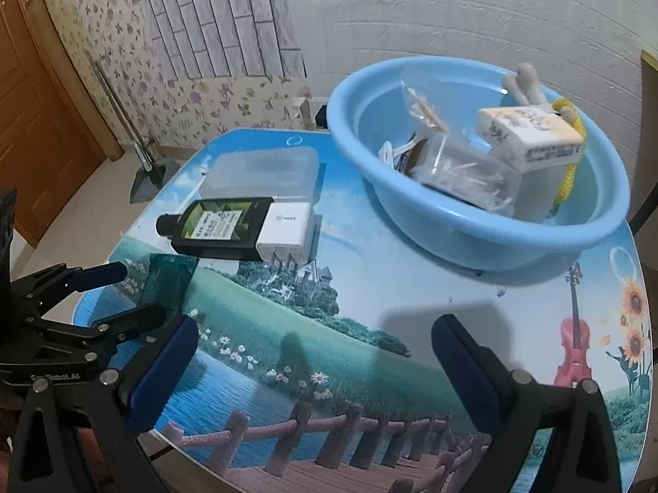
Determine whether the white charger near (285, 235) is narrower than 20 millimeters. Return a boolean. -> false
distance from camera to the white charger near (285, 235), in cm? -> 21.5
